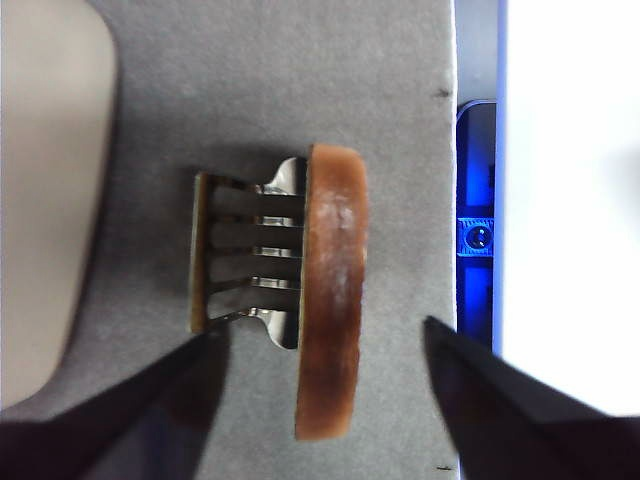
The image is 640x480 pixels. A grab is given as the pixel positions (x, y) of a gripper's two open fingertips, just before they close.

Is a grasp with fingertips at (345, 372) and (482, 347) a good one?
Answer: No

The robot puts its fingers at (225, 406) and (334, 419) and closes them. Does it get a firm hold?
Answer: No

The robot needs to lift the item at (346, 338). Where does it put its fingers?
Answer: [[283, 285], [397, 291]]

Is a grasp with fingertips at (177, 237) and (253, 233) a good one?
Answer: Yes

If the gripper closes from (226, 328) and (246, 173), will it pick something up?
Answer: No

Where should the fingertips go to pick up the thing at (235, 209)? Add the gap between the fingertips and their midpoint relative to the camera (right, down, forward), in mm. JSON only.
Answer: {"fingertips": [[208, 170], [218, 325]], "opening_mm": 90, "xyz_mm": [-66, 4, 262]}

